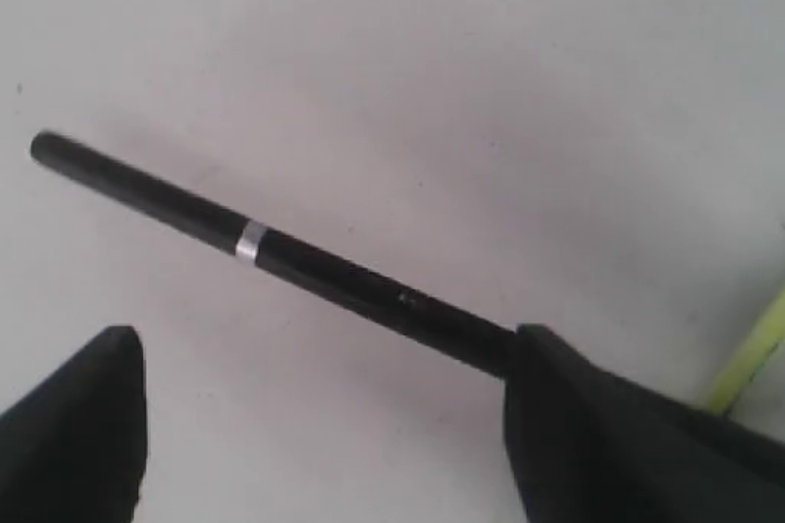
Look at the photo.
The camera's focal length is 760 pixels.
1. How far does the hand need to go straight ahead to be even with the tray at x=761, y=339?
6.0cm.
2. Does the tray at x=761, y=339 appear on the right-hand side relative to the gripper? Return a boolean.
True
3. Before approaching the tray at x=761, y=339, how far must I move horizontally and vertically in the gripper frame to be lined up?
Right 10.6cm; down 3.0cm.
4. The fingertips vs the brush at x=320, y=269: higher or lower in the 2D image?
Lower.
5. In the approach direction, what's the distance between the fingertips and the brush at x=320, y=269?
5.1cm.
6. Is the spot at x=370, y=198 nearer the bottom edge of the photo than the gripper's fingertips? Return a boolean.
False.
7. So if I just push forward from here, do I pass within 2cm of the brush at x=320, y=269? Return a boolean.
True
